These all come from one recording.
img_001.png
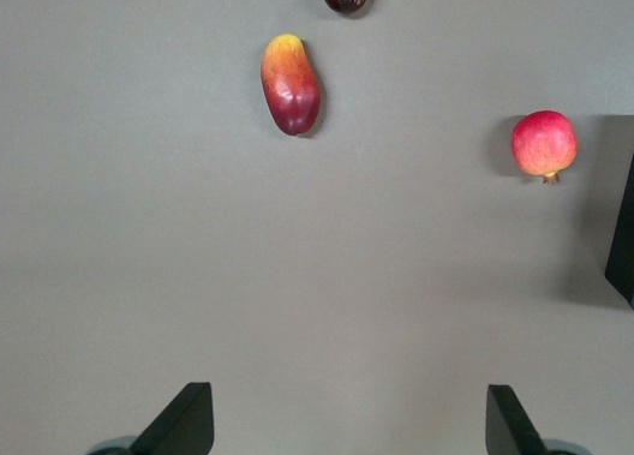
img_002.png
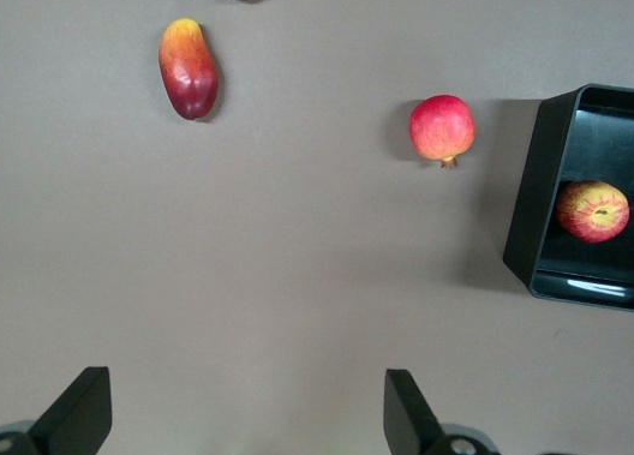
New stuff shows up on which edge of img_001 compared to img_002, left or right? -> Left
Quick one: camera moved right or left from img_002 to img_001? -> Left
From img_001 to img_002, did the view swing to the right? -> Yes
